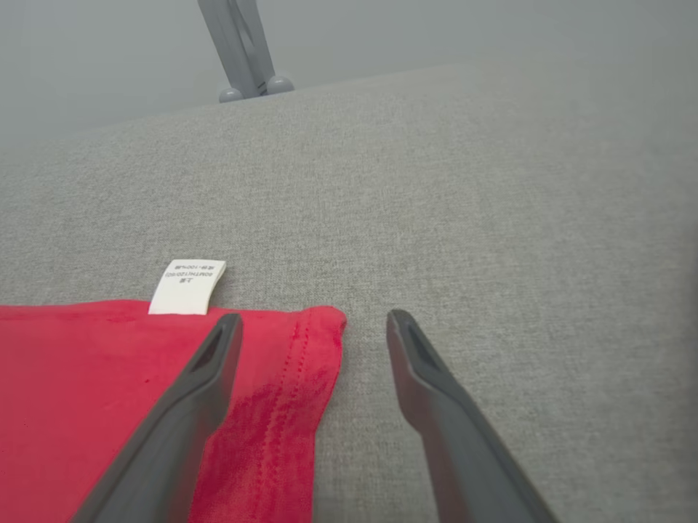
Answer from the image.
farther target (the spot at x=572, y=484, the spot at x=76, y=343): the spot at x=76, y=343
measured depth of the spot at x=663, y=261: 15 cm
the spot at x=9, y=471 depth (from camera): 11 cm
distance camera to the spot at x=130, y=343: 13 cm
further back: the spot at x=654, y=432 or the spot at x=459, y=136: the spot at x=459, y=136
